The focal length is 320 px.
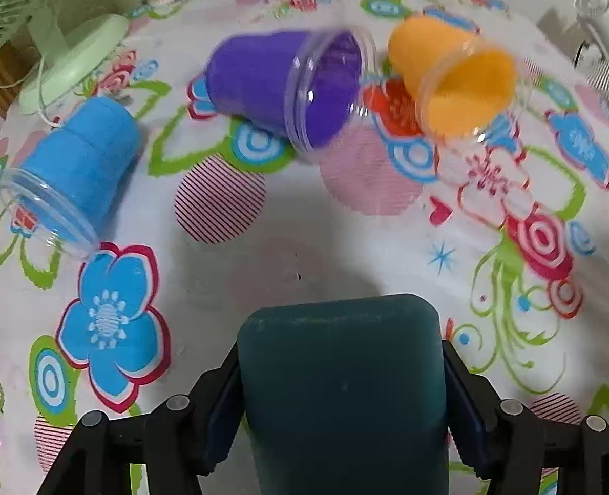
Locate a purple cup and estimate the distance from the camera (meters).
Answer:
(288, 86), 0.122 meters

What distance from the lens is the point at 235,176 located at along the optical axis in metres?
0.176

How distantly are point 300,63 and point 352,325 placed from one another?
10.5 cm

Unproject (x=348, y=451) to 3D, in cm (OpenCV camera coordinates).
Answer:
(1.1, 5.5, 7.2)

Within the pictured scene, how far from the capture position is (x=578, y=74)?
224 millimetres

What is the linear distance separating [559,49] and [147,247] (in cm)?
48.9

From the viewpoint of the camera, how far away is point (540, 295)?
0.461ft

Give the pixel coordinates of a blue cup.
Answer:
(72, 169)

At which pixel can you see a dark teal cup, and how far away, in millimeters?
[344, 420], 74 millimeters

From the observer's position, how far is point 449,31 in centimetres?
13.8

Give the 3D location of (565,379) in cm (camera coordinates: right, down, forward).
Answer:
(14.7, 7.5, 12.1)

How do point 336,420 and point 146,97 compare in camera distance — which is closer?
point 336,420

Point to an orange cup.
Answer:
[452,76]

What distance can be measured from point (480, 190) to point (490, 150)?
38mm

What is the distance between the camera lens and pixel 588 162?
17.4 cm

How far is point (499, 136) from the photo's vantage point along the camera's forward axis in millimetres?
182

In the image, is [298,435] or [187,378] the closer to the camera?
[298,435]

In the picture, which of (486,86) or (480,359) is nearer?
(480,359)

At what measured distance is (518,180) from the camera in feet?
0.551

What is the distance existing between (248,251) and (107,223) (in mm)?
100

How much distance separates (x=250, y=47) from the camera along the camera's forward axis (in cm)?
13.8
